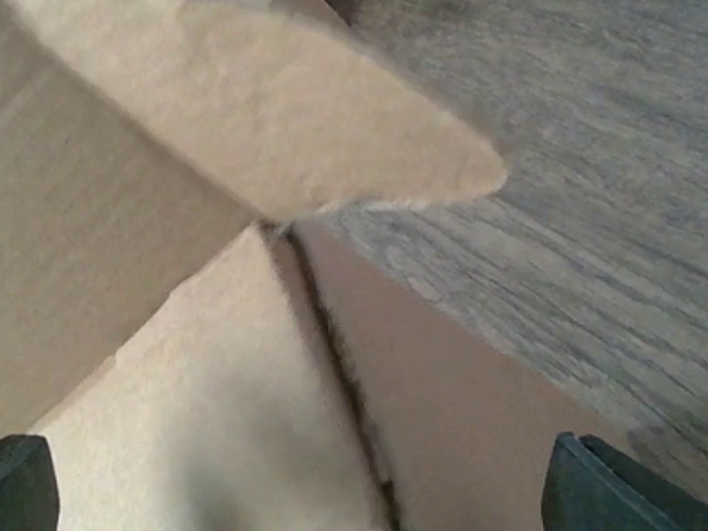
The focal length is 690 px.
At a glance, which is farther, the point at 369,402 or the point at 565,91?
the point at 565,91

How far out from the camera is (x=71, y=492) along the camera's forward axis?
0.122 m

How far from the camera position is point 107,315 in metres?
0.123

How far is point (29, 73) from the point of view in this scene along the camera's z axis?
0.296 feet

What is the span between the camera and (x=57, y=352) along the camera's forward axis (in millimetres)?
125

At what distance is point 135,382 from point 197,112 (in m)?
0.055

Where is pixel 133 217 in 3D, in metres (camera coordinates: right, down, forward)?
(-0.036, -0.008, 0.110)

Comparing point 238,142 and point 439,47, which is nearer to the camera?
point 238,142

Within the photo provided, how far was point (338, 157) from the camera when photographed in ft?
0.292

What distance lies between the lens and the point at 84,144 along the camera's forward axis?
0.099m

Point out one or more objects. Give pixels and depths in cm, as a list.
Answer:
- box (256,459): 10.2 cm

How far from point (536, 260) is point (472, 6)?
0.569 feet

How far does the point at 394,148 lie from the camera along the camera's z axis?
0.084m

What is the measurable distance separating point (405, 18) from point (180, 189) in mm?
356

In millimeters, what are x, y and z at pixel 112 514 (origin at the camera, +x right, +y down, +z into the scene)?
(-40, 41, 113)

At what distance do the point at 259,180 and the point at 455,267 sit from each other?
9.16 inches

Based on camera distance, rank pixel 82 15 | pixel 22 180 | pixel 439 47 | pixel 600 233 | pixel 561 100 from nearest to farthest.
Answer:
pixel 82 15
pixel 22 180
pixel 600 233
pixel 561 100
pixel 439 47

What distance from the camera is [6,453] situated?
0.085 metres
